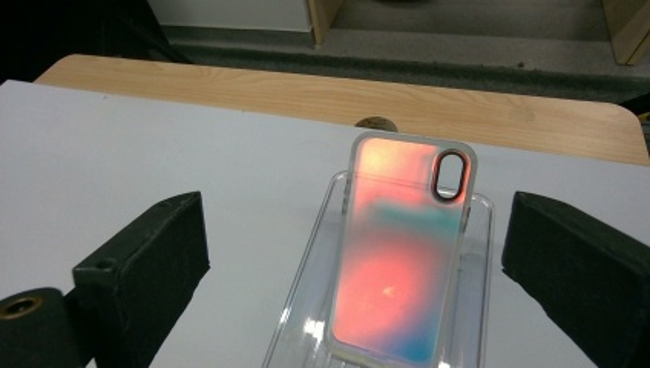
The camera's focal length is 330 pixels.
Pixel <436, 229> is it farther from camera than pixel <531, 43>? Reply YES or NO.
NO.
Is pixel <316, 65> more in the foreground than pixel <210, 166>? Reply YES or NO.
NO.
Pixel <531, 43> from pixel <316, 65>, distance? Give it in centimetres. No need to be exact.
88
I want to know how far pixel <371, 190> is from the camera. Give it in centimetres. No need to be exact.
21
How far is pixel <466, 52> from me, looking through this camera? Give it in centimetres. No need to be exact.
135
